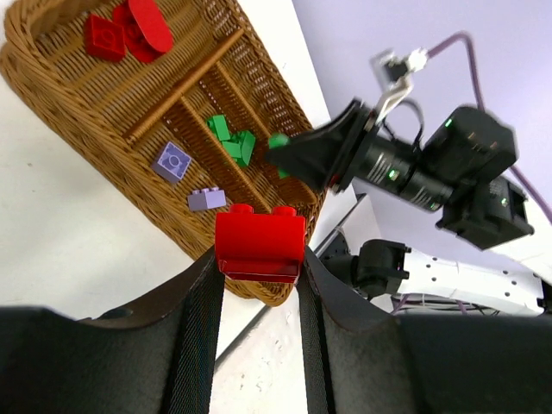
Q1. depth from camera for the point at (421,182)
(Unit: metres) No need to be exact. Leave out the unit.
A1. 0.33

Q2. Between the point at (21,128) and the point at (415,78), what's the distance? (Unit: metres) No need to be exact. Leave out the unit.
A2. 0.66

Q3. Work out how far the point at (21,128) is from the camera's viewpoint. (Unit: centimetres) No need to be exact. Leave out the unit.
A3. 29

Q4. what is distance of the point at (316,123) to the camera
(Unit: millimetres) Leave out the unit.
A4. 704

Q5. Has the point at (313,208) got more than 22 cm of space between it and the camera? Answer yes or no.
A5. yes

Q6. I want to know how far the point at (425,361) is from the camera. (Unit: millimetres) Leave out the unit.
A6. 33

